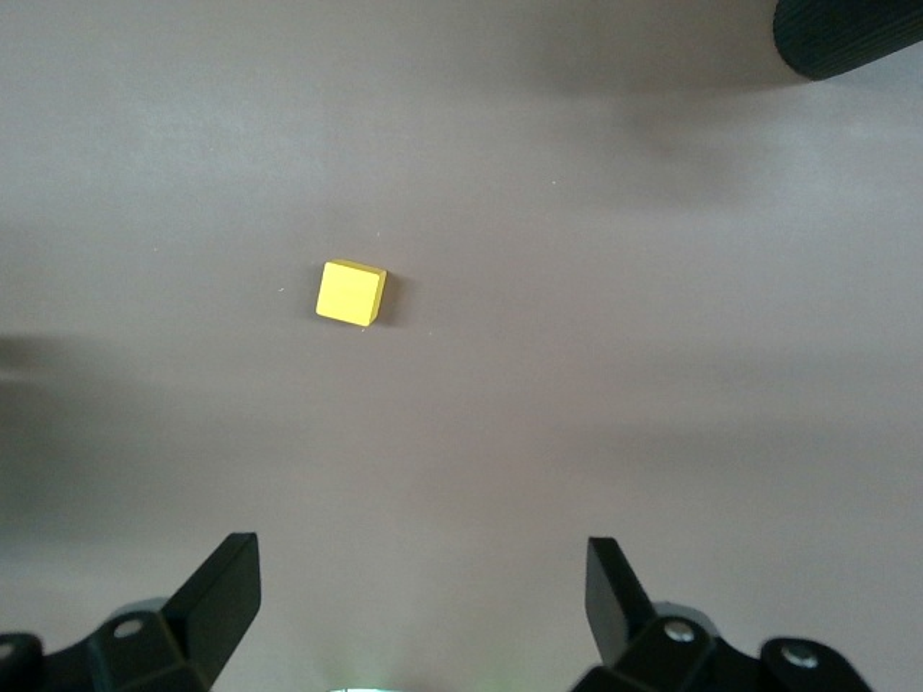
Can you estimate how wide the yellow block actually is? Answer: Probably around 5 cm.
